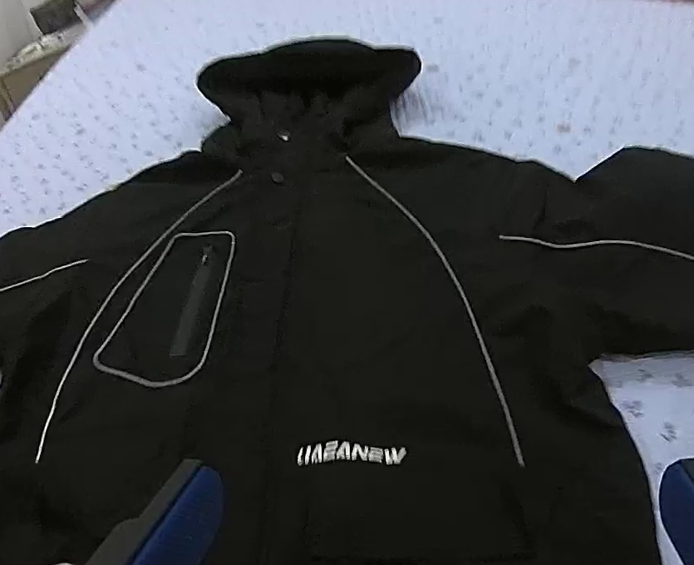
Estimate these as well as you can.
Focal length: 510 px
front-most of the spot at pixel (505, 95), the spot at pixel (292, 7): the spot at pixel (505, 95)
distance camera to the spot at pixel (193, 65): 92.0 cm
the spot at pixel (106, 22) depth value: 133.0 cm
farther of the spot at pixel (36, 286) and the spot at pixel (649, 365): the spot at pixel (36, 286)
